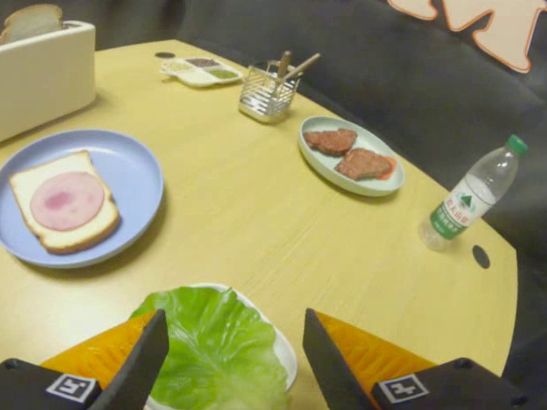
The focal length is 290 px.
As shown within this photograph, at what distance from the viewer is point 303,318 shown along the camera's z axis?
270mm

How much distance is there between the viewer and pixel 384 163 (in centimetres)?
48.9

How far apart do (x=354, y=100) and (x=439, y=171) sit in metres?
0.303

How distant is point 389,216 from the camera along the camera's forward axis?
0.422 m

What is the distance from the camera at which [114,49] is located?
1.979ft

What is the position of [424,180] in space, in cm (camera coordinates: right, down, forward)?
(30.7, -5.6, 53.2)

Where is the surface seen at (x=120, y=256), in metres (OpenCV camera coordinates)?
(-0.147, 0.057, 0.251)

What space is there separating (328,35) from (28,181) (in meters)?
0.746

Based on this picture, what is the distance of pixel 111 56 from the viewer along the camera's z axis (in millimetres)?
566

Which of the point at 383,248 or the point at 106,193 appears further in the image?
the point at 383,248

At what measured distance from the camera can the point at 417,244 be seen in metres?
0.398

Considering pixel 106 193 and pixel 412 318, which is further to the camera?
pixel 412 318

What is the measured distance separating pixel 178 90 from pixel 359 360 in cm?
57.7

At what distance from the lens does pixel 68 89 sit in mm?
313

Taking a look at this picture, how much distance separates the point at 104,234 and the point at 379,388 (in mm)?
257

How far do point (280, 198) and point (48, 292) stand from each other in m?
0.302

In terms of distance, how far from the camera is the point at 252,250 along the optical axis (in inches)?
12.28

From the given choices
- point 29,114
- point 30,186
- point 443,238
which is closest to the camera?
point 30,186

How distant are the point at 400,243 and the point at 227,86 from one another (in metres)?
0.485

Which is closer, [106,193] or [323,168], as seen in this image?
[106,193]

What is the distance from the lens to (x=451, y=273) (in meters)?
0.374

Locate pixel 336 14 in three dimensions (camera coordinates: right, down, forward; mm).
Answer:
(172, -550, 575)

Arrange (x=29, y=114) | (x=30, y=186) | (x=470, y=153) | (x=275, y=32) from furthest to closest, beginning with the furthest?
(x=275, y=32), (x=470, y=153), (x=29, y=114), (x=30, y=186)
